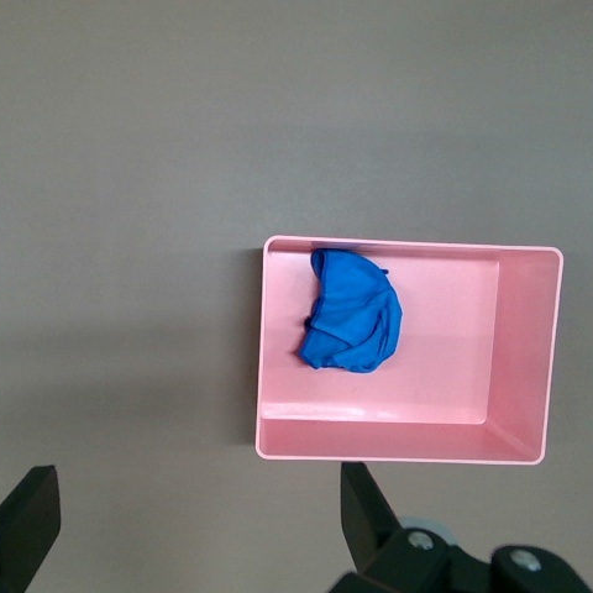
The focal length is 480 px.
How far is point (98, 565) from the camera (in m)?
0.636
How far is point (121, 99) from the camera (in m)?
0.582
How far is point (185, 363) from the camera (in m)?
0.613
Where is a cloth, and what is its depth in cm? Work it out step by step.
Location: (353, 326)
Opposite edges: (346, 369), (360, 256)
Span in the image = √((360 - 346)² + (369 - 256)²) = 114 px
Real span ≈ 13.7 cm
Depth = focal length · real span / span in the image = 480 · 13.7 / 114 = 57.7 cm
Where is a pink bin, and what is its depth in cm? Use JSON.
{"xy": [460, 395], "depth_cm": 62.3}
